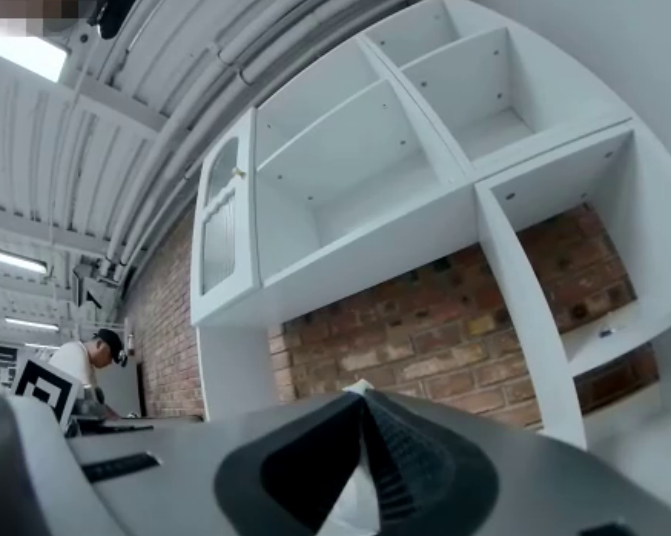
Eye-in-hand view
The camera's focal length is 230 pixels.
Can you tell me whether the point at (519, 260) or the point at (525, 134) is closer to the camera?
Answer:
point at (519, 260)
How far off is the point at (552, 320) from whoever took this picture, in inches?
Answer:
7.0
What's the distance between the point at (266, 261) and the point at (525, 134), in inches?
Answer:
26.9
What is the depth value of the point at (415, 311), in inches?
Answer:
21.8
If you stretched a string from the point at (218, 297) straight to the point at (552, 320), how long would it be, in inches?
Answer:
23.0
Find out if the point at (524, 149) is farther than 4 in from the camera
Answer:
Yes.
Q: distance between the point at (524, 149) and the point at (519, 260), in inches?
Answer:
6.0
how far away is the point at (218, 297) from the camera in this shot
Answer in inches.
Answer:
19.7
